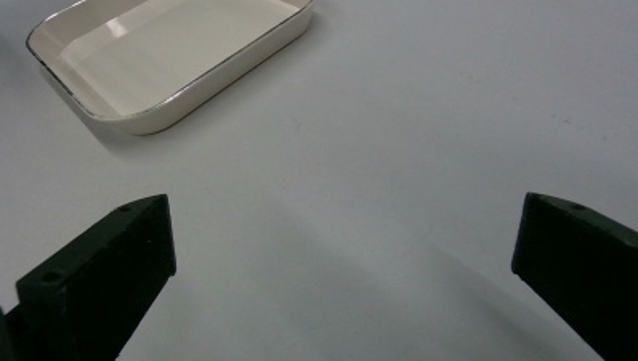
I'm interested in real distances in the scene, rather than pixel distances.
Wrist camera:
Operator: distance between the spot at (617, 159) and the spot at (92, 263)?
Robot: 176 millimetres.
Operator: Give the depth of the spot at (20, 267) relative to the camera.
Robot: 138 millimetres.
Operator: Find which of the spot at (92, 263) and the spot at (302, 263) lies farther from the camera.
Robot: The spot at (302, 263).
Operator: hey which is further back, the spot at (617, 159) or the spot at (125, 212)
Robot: The spot at (617, 159).
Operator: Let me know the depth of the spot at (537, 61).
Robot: 175 millimetres.
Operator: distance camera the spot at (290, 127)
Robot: 167 millimetres.
